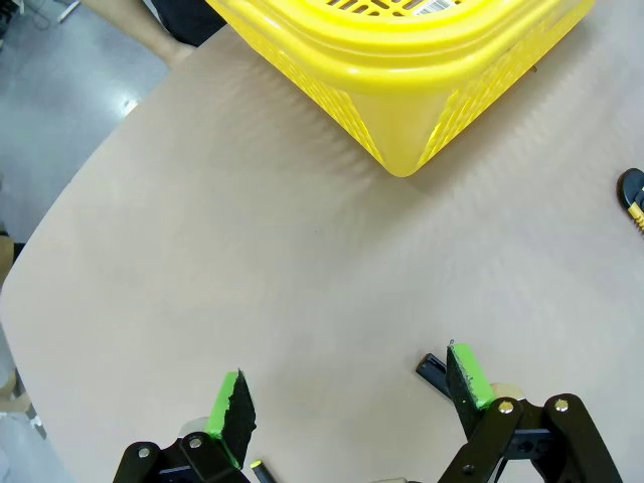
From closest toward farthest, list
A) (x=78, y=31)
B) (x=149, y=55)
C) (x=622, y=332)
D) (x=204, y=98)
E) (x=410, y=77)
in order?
(x=410, y=77), (x=622, y=332), (x=204, y=98), (x=149, y=55), (x=78, y=31)

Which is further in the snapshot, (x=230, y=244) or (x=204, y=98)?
(x=204, y=98)

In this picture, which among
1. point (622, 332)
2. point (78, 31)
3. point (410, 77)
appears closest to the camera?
point (410, 77)

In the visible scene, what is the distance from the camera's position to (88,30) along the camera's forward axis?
5.605 feet

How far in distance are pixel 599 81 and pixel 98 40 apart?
2384mm

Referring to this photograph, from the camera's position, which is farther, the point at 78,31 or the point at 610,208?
the point at 78,31

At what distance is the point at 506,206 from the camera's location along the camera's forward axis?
233mm

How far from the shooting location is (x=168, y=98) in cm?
30.3

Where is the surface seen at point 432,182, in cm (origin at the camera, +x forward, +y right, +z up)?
(24.6, 7.9, 4.3)

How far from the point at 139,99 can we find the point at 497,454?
1.812m

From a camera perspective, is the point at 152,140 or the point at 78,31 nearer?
the point at 152,140

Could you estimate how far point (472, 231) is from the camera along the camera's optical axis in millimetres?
235

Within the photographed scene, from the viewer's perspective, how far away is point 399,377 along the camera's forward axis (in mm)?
230

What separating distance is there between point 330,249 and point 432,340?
0.094m

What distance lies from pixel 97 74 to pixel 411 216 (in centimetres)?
206.7

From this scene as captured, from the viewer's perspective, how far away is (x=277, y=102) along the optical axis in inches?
10.97

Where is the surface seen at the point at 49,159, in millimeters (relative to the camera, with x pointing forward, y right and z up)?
(1552, -1463, 457)

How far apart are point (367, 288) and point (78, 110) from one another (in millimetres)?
2014

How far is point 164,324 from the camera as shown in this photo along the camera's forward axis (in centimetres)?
27.0

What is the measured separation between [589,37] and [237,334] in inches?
16.07

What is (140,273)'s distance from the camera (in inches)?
11.06

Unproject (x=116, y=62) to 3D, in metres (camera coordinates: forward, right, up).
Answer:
(1.566, -1.089, 0.968)

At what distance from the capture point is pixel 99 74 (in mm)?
1581
